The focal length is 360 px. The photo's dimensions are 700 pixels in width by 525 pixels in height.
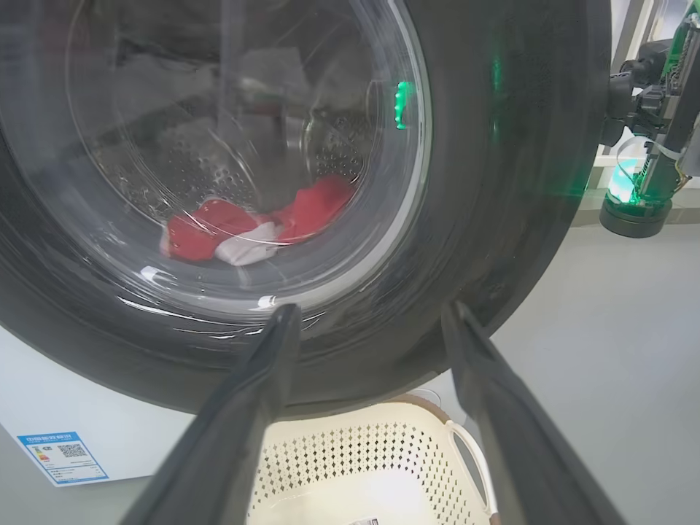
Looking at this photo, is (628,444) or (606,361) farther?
(606,361)

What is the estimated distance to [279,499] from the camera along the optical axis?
0.490 m

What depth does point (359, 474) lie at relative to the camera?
1.684 ft

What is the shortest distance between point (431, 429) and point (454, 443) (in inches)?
1.67

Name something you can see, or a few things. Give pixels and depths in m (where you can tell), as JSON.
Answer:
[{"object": "blue sticker", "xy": [62, 456], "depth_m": 0.462}, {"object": "washing machine door", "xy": [502, 183]}, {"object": "basket", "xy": [372, 467], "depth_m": 0.514}]

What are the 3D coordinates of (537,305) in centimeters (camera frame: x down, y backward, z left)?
(10.4, -84.5, -45.5)

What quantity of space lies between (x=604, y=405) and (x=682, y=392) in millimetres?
174

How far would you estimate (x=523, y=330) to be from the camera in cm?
77.9

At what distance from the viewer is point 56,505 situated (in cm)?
49.4

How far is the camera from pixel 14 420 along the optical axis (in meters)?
0.419

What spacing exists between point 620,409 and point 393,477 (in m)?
0.430

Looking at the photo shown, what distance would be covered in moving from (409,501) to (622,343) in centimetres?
59.1

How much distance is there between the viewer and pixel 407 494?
491 mm

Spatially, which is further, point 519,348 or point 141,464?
point 519,348

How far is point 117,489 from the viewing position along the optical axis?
1.678 ft

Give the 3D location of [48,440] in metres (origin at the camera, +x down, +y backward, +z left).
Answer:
(0.219, -0.442, 0.369)

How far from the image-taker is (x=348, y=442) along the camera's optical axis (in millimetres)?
492
